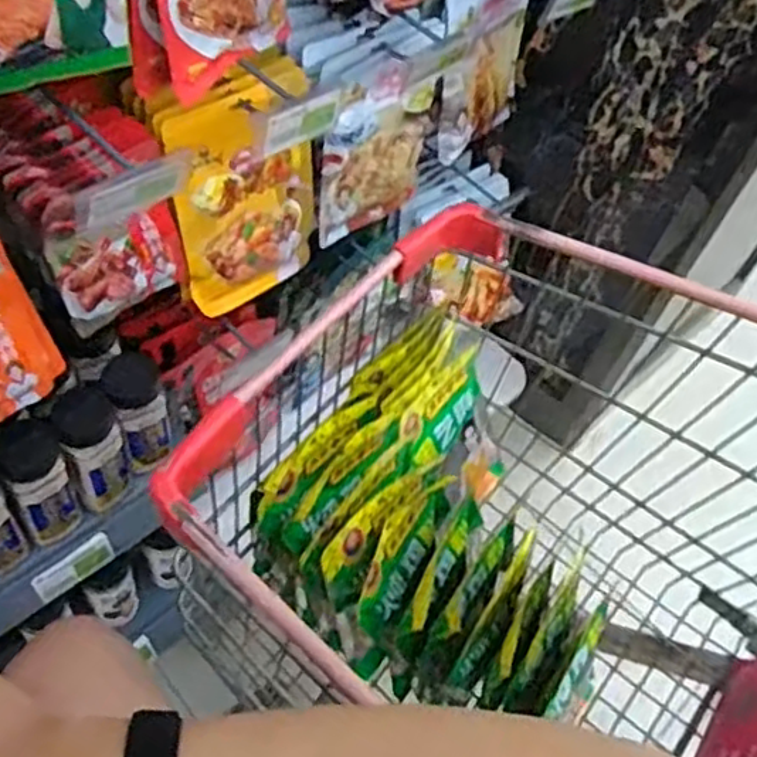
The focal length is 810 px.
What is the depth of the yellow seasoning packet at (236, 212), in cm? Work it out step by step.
Edge pixels: (223, 106), (223, 316)
Physical size ≈ 20.8 cm
Size in pixels = 316 - 106 = 210 px
Depth = focal length · physical size / size in pixels = 810 · 20.8 / 210 = 80.2 cm
